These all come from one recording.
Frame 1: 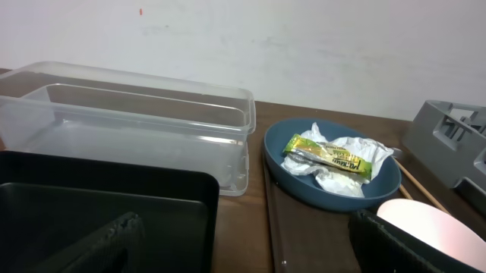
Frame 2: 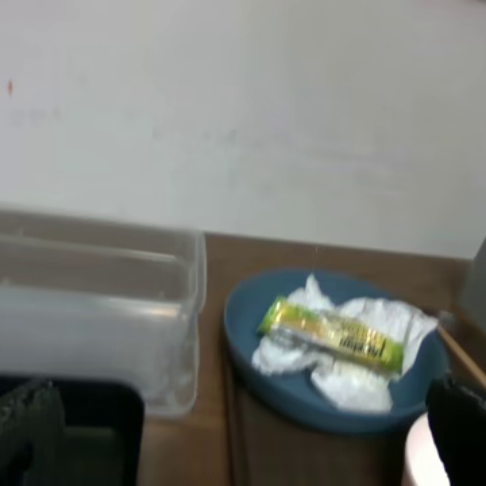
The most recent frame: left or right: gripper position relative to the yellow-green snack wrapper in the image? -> Left.
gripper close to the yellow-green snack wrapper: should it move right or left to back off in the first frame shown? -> Left.
